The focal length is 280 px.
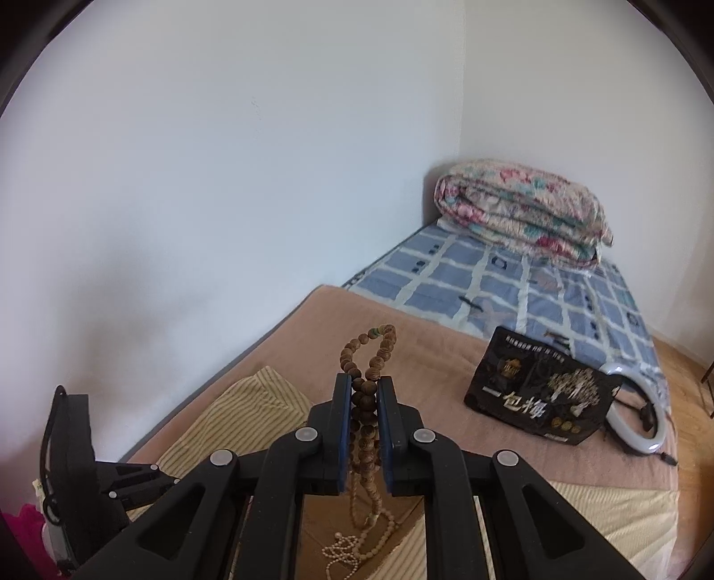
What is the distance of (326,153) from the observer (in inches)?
19.38

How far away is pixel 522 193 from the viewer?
2.563 ft

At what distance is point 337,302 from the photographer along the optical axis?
600 mm

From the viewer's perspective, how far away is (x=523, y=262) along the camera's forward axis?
2.840 ft

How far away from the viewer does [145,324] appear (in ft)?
0.990

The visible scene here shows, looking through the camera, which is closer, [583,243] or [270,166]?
[270,166]

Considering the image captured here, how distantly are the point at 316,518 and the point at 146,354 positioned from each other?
328mm

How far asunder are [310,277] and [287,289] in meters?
0.073

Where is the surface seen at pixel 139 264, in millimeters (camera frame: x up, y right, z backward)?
(59, -286, -270)

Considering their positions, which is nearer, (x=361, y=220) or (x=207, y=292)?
(x=207, y=292)

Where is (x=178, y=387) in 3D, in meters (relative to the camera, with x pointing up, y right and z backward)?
(-0.132, -0.306, -0.380)

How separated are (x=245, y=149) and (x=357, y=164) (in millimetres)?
317

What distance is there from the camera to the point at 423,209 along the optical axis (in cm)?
106.0

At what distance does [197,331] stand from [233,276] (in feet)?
0.359

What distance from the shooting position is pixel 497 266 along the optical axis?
82.3 cm

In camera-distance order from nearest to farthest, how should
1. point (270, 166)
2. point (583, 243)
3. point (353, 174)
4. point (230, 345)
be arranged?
point (270, 166) < point (230, 345) < point (353, 174) < point (583, 243)

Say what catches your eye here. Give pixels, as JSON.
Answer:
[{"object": "brown wooden bead necklace", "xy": [371, 357]}, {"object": "white ring light", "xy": [643, 411]}]

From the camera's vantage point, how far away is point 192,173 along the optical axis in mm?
287
